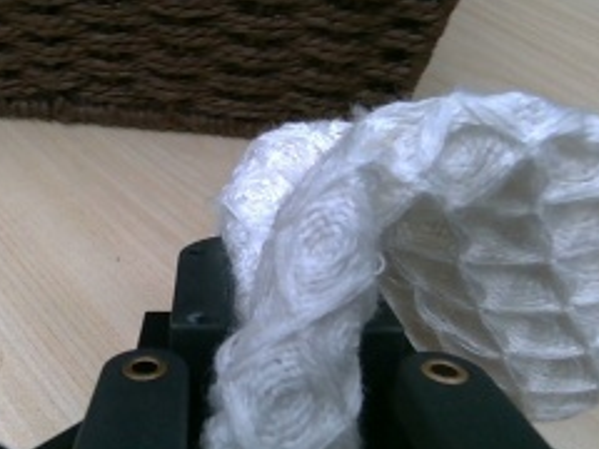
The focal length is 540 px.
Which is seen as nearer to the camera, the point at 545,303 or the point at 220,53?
the point at 545,303

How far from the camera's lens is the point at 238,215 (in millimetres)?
91

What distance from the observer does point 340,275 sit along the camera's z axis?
6.9 cm

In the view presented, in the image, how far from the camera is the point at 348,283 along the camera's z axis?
0.069 meters

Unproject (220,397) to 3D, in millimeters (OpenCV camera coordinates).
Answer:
(-10, 22, 67)

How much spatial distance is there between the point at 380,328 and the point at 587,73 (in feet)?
0.803

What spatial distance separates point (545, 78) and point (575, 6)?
2.90 inches

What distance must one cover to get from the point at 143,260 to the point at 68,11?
8.5cm

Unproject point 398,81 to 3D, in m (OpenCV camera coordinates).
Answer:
(0.033, -0.050, 0.199)

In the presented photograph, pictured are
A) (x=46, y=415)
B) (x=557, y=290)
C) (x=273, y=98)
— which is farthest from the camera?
(x=273, y=98)

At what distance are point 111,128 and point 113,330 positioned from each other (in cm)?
8.6

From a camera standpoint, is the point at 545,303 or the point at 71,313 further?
the point at 71,313

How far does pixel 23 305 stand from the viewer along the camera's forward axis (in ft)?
0.504

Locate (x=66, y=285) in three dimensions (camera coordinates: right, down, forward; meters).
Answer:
(-0.073, 0.019, 0.160)

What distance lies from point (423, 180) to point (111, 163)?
14.7cm

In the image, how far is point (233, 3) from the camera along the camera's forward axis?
6.79 inches

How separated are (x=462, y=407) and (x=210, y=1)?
5.74 inches

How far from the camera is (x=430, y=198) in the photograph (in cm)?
7.9

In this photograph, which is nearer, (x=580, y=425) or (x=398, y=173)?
(x=398, y=173)

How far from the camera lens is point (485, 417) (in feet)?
0.217

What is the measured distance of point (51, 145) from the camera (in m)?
0.193

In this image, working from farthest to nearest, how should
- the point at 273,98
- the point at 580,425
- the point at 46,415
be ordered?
the point at 273,98 → the point at 580,425 → the point at 46,415

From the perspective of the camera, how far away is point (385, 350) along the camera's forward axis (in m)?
0.082
